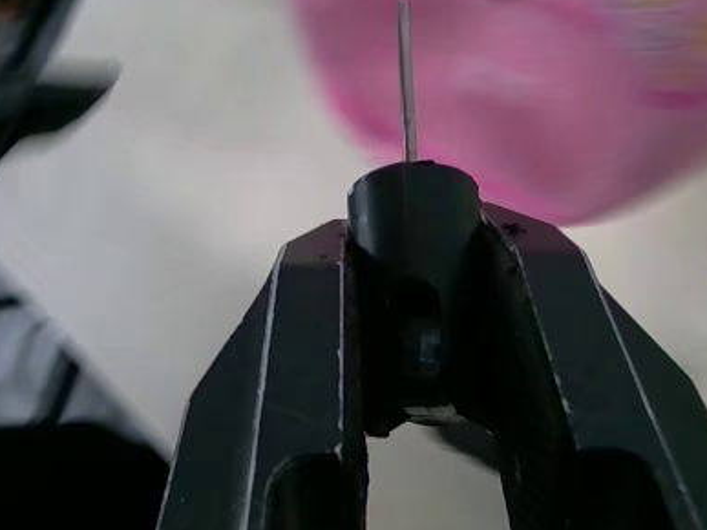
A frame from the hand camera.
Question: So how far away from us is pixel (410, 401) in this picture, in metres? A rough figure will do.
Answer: Around 0.08 metres.

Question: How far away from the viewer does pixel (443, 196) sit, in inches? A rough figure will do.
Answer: Around 3 inches.

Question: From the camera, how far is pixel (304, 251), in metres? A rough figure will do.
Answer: Around 0.08 metres.

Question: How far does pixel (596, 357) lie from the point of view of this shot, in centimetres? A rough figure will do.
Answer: Around 7 centimetres.

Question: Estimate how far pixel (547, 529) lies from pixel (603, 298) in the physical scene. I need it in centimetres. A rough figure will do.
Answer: Around 2 centimetres.

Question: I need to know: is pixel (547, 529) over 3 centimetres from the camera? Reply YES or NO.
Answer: YES.

